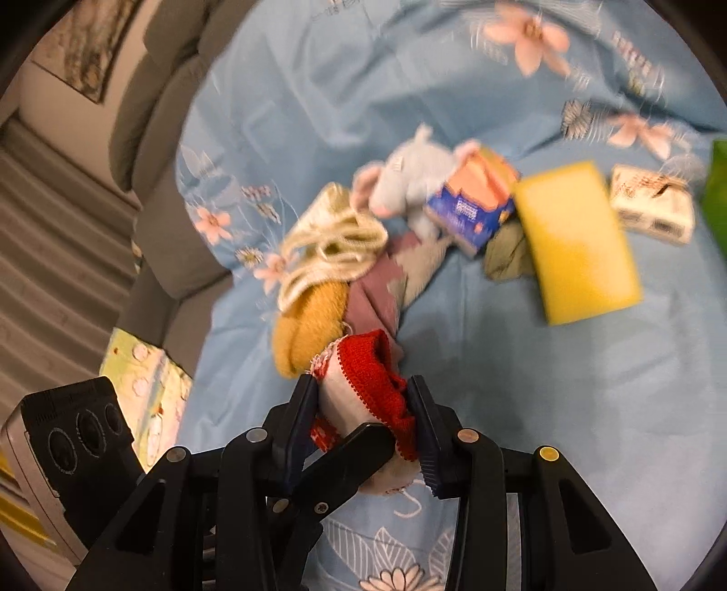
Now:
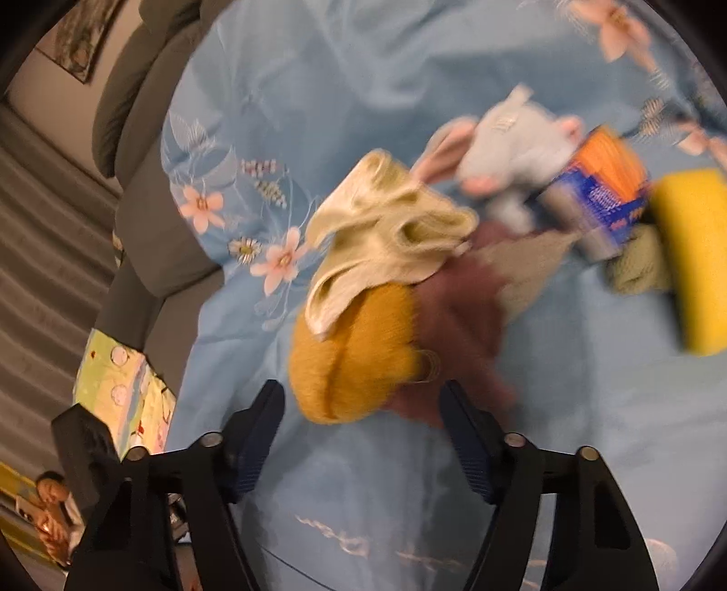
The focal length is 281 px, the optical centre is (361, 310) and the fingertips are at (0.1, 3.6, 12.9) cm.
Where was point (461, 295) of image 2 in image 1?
[375, 287]
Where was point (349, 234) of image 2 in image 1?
[314, 247]
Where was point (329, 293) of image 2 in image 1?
[293, 289]
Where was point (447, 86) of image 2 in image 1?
[387, 124]
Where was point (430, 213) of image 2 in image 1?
[344, 234]
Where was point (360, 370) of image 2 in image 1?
[307, 336]
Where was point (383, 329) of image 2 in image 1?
[321, 310]
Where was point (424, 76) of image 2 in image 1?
[368, 119]
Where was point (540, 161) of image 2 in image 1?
[428, 188]
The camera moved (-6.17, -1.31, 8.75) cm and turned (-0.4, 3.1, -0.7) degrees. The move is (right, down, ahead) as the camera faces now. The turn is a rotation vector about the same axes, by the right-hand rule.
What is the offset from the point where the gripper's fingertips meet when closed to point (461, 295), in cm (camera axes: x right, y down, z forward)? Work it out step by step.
Same point in image 1: (375, 287)
Lens distortion: small
Without the rotation = (375, 287) rotated by (0.4, -3.1, 0.7) degrees = (360, 285)
Parallax in x = 360 - 461 = -101 px
Pixels from centre = 360 - 361 = -1 px
Depth = (focal length * move right - pixels from centre * move ahead) / parallax = (281 * (-6.17) - (-1) * 8.75) / (-101) = (-1733.77 - (-8.75)) / (-101) = -1725.02 / (-101) = 17.1 cm
Right of the camera ~ 6.3 cm
Down from the camera ~ -1.0 cm
Offset = (right, down, depth) - fingertips = (6.3, -1.0, 17.1) - (0.1, 3.6, 12.9) = (6.2, -4.6, 4.2) cm
Would closing now pinch that exact spot? no
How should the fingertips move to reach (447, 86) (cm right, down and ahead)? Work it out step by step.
Same point in image 1: (387, 124)
Lens distortion: too large to triangulate
Depth ~ 18.6 cm
Right of the camera ~ 7.9 cm
Down from the camera ~ -20.5 cm
Offset = (right, down, depth) - fingertips = (7.9, -20.5, 18.6) - (0.1, 3.6, 12.9) = (7.8, -24.1, 5.7) cm
Would closing now pinch that exact spot? no
